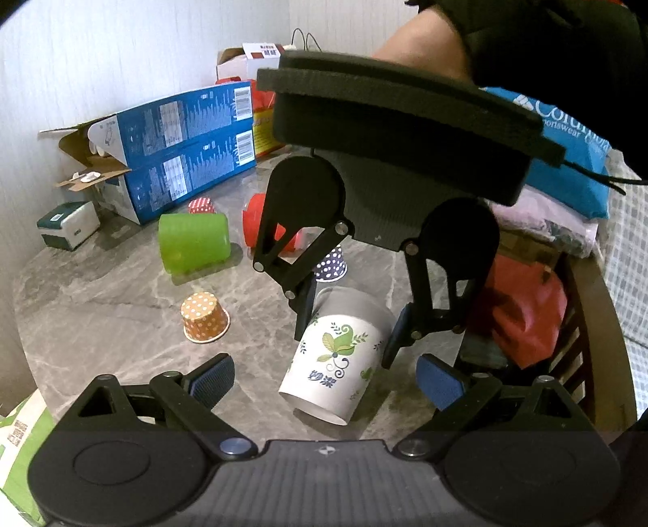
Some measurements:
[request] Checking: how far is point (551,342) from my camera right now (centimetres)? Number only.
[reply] 57.0
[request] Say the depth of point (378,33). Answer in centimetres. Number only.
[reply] 70.8
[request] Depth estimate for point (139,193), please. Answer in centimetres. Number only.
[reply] 41.0
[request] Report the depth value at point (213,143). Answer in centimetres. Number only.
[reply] 49.6
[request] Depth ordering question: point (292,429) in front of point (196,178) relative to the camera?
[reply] Yes
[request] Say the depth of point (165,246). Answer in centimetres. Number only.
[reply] 29.1
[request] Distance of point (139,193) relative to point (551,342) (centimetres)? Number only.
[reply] 91.7
